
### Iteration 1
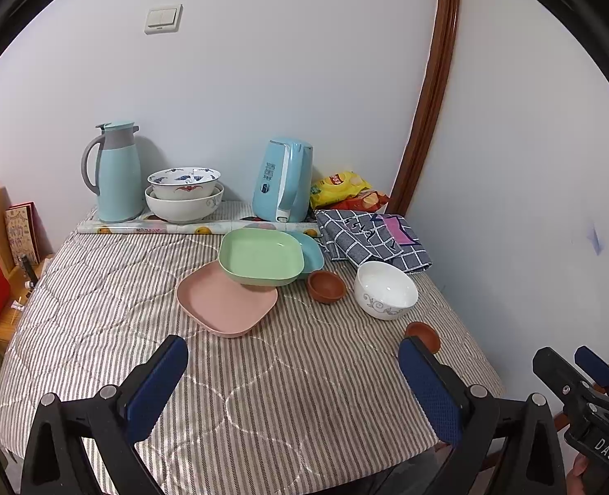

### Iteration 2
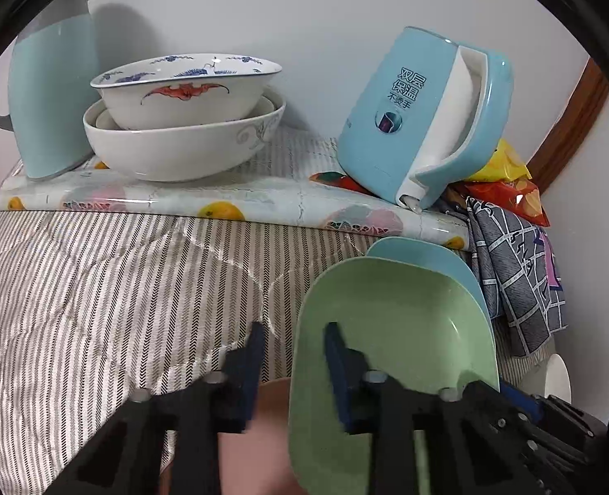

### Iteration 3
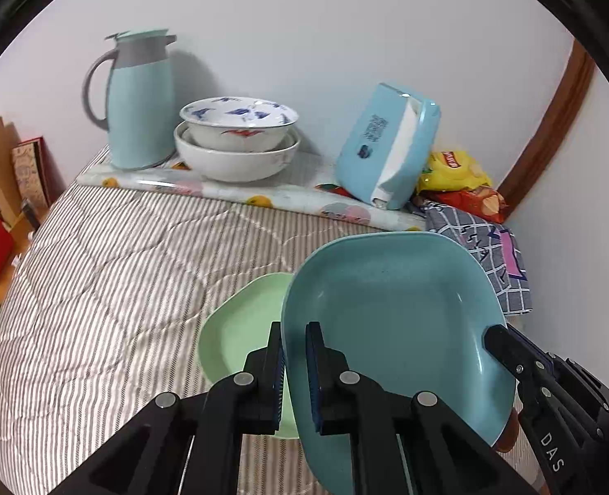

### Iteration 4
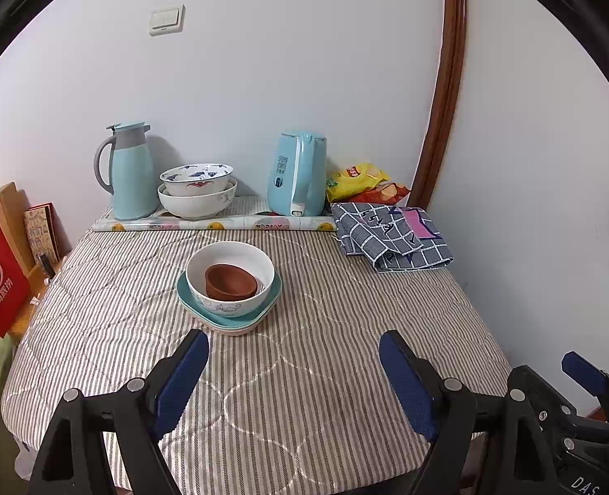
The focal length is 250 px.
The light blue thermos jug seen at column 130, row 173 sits 47 centimeters from the camera.
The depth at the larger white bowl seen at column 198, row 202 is 49 centimeters.
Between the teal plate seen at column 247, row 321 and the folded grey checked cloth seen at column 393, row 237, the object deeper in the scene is the folded grey checked cloth.
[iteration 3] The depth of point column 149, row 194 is 32 centimeters.
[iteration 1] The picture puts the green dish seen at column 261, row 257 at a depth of 45 centimeters.
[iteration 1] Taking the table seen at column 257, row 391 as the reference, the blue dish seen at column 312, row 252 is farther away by 26 centimeters.
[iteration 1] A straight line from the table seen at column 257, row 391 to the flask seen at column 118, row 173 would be 53 centimeters long.
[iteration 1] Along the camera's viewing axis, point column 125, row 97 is 45 centimeters out.
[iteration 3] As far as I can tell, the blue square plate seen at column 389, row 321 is 15 centimeters from the camera.
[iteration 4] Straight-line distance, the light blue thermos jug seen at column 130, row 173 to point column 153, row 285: 29 centimeters.
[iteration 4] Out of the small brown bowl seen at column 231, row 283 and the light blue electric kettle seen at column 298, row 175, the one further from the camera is the light blue electric kettle.
